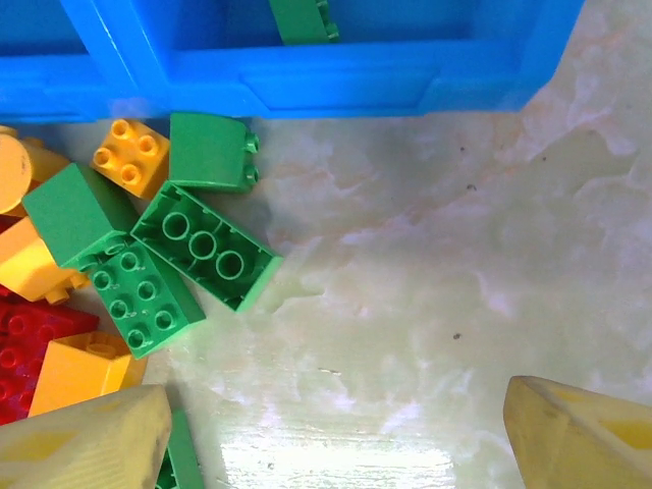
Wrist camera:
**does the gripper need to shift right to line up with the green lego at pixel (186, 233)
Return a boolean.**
False

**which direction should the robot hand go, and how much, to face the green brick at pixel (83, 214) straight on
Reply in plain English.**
In the wrist camera view, aligning the jaws with the green brick at pixel (83, 214) takes a move of 113 millimetres left and 10 millimetres up.

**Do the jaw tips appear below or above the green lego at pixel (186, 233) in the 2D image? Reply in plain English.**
In the 2D image, the jaw tips are below the green lego at pixel (186, 233).

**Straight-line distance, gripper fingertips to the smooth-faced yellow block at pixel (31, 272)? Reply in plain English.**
Measured at the fingertips, my distance to the smooth-faced yellow block at pixel (31, 272) is 170 millimetres.

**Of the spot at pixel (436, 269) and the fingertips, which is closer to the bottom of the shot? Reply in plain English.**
The fingertips are closer to the bottom edge than the spot at pixel (436, 269).

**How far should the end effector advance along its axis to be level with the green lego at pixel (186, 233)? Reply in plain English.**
Along the gripper's pointing direction, the green lego at pixel (186, 233) lies ahead of the fingertips by 99 millimetres.

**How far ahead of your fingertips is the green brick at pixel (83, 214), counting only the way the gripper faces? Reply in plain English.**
Moving straight along its axis, the tool tip reaches the level of the green brick at pixel (83, 214) after 98 millimetres.

